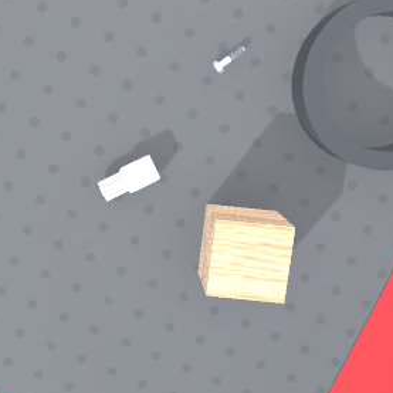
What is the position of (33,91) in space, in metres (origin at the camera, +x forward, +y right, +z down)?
(0.343, -0.096, -0.062)

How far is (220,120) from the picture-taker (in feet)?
1.172

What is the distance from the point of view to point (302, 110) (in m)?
0.343

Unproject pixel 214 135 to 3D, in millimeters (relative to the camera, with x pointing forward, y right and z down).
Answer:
(359, 11, -36)

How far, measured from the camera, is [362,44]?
0.358m

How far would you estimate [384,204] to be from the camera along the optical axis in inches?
14.83

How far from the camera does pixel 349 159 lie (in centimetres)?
34.4

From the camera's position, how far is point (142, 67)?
0.347 m

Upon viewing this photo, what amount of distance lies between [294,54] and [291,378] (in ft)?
0.659

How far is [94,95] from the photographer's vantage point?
1.138 feet

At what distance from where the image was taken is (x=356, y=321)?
0.389 metres
